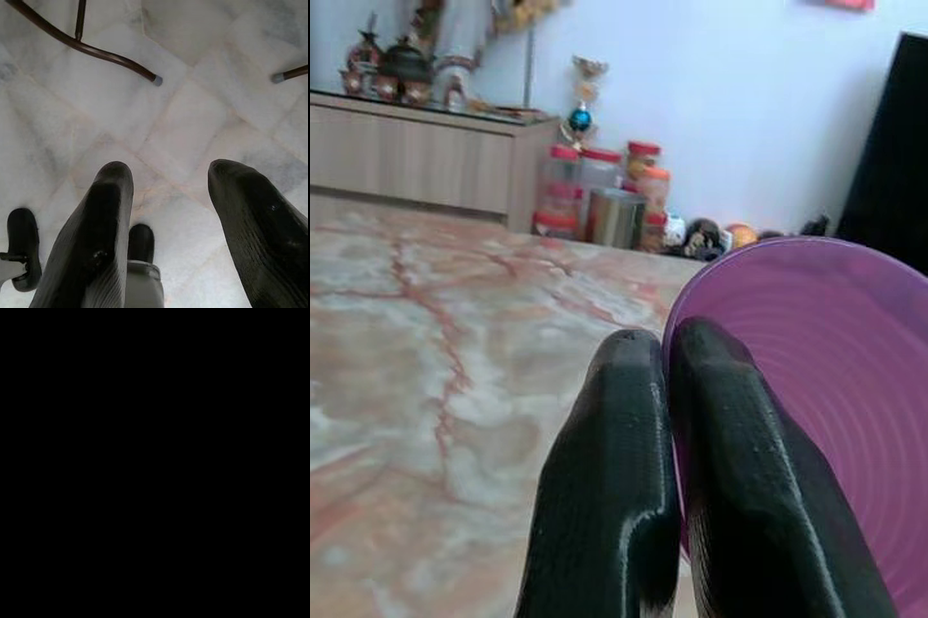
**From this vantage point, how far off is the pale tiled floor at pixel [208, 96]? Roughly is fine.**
The depth is 729 mm.

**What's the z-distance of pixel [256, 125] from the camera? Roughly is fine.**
It's 716 mm away.

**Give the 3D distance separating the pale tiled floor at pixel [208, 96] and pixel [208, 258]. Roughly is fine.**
Straight line: 429 mm.

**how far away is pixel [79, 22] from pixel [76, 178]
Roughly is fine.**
approx 389 mm

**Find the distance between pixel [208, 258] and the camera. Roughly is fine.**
653 mm or so.

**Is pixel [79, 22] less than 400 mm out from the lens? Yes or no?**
no

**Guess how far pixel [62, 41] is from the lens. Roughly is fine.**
576 mm, roughly.

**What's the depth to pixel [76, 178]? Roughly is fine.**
About 682 mm.

